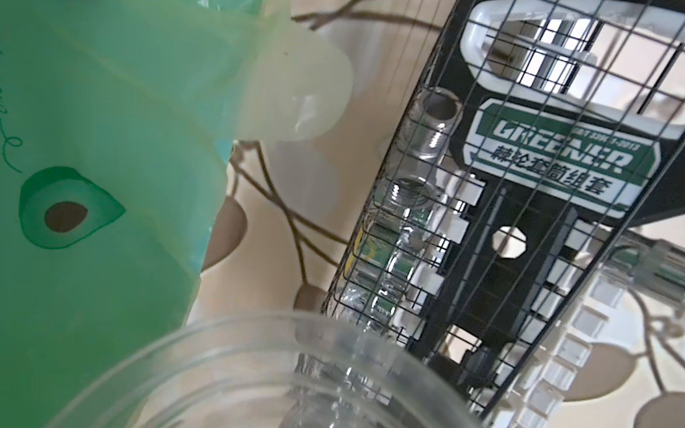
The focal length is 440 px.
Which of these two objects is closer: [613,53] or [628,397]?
[613,53]

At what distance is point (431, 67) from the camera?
0.233m

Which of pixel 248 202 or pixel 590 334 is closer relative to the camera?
pixel 590 334

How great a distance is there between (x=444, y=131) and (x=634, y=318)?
305mm

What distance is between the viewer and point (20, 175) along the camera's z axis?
16.2 centimetres

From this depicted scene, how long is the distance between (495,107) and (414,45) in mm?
140

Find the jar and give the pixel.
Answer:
[109,394]

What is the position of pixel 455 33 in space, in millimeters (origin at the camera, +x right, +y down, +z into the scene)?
(52, -82, 230)

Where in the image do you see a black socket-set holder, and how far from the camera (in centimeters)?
(562, 159), 21.1 centimeters

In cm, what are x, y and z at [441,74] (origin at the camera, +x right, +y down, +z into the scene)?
(4.7, -6.4, 23.2)

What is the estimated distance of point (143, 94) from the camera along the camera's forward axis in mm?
151

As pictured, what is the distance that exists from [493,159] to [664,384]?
1.052ft

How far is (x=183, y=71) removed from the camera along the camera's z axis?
0.484ft

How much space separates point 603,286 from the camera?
20.8 centimetres

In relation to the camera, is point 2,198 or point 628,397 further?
point 628,397

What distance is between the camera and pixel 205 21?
0.142m

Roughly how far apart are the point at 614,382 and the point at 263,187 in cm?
34.8

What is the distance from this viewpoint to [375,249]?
239 mm

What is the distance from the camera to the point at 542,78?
21.8 cm
